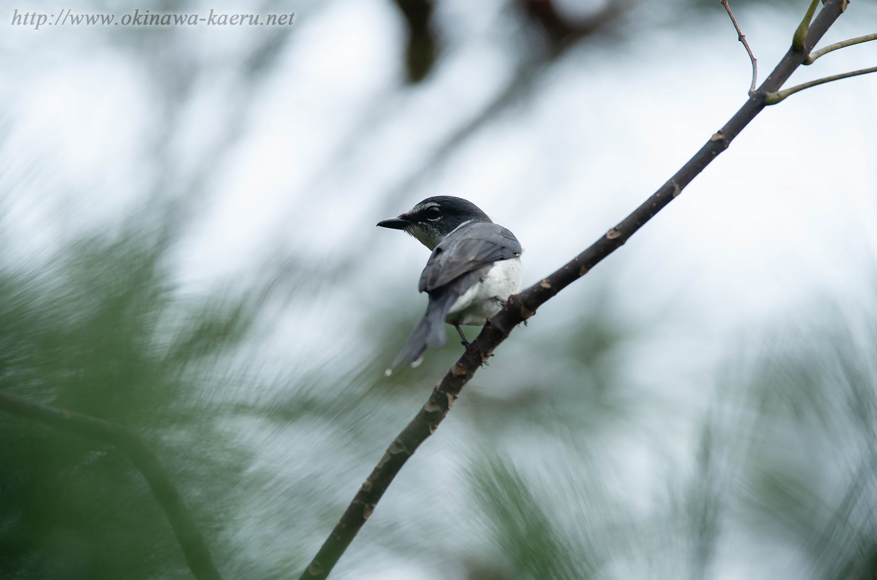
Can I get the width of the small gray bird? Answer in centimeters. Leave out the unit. 5.3
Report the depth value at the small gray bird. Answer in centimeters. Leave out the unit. 29.9
